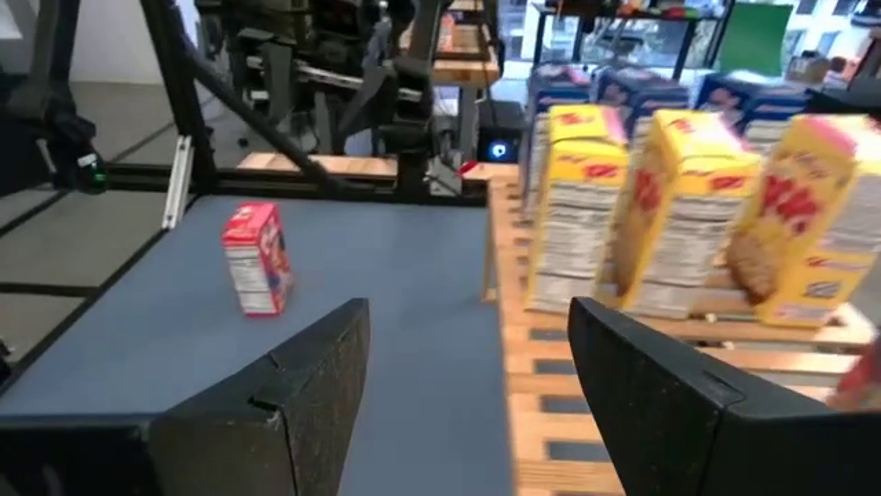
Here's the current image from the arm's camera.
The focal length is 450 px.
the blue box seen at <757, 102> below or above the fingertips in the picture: Above.
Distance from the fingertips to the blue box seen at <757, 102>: 14 inches.
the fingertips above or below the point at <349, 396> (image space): Above.
